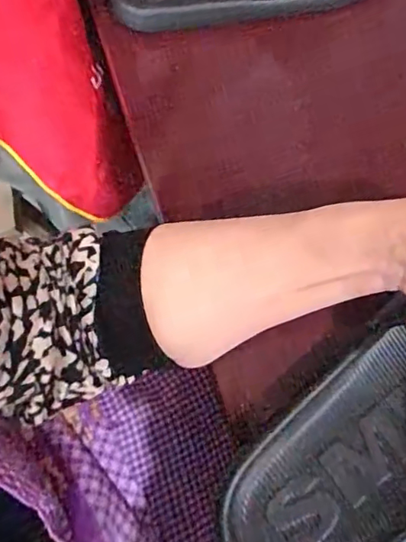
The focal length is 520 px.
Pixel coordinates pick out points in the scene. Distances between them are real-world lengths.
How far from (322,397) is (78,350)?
0.471ft

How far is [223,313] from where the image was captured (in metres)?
0.303

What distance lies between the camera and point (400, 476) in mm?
301

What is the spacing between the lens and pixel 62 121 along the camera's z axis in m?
0.512

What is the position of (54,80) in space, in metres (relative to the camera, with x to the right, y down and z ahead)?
(-0.138, -0.181, 0.467)

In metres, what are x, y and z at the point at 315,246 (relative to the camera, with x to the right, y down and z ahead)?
(0.060, -0.016, 0.272)

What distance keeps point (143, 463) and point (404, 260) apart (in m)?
0.385

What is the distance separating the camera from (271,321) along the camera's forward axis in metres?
0.313

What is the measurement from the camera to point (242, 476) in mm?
312

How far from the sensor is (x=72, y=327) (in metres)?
0.313

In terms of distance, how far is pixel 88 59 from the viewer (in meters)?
0.485

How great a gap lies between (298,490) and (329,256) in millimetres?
132

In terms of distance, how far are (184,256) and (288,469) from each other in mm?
131

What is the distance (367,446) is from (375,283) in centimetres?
9.6

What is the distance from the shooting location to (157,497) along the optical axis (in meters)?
0.543

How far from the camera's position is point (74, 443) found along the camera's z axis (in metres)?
0.514

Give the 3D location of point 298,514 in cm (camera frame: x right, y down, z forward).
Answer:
(5.2, 12.5, 30.6)
